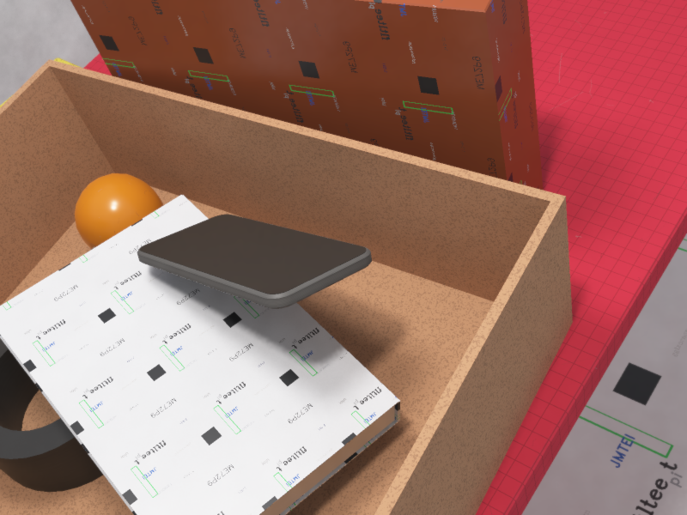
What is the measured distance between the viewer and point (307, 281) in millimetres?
462

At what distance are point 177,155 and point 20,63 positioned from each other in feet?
1.771

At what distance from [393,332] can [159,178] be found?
242mm

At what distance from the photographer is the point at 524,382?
0.509m

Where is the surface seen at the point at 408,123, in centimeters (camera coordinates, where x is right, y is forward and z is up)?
(3.9, 54.4, 8.1)

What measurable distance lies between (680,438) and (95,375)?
99.5 centimetres

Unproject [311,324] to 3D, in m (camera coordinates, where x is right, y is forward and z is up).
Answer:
(-0.019, 0.543, -0.040)

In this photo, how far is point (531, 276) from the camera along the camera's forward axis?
0.463m

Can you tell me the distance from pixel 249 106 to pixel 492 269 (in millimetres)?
194

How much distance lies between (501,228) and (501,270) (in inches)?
1.69

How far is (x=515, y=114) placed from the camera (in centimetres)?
53.5

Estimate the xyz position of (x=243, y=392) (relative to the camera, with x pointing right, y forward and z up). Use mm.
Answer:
(-57, 515, -77)

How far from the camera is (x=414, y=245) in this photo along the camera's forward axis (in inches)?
22.87

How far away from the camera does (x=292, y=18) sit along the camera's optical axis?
51.4cm

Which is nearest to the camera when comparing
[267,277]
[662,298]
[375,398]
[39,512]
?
[267,277]

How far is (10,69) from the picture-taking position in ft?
3.574

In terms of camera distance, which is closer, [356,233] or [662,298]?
[356,233]

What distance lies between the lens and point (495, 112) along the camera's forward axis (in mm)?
505

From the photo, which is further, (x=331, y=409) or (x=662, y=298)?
(x=662, y=298)

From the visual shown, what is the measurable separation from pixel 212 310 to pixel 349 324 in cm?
9.7

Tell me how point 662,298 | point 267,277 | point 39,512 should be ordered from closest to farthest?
point 267,277
point 39,512
point 662,298

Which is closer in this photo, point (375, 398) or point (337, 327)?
point (375, 398)

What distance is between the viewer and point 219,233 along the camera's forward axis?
0.556 m
